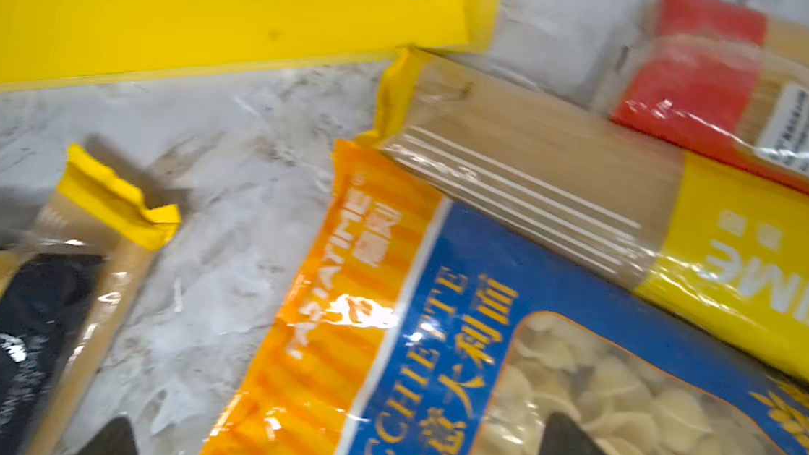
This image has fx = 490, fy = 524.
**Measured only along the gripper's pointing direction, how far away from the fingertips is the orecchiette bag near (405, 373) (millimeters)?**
Approx. 85 mm.

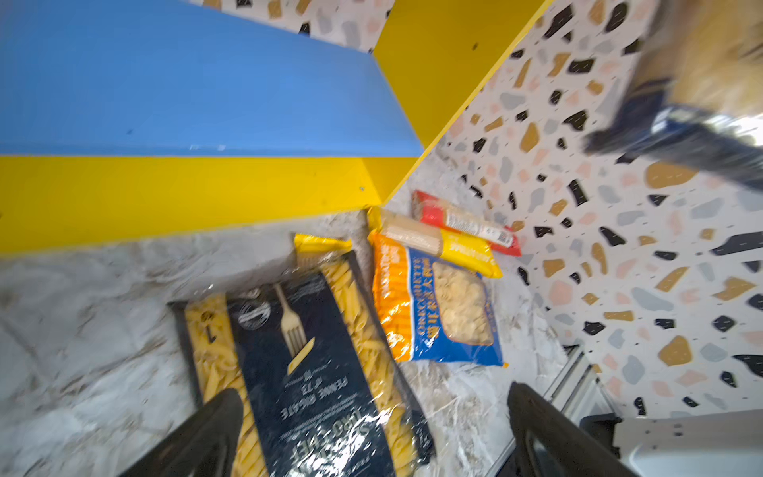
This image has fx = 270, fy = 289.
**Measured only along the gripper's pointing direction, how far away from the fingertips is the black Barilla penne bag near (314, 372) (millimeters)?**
Approx. 131 mm.

